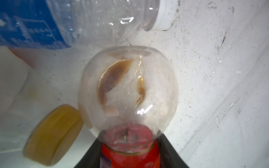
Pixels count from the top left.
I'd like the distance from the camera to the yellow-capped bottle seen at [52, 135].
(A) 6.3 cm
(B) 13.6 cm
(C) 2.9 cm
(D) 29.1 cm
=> A
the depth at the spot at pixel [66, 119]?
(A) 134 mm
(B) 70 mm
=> B
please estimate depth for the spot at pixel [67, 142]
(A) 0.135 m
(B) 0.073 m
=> B
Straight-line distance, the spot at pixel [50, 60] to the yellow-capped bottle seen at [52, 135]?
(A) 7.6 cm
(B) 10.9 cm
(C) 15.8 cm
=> A
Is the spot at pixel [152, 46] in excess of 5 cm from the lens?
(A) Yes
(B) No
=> A
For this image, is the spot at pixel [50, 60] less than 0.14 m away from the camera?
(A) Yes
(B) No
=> A
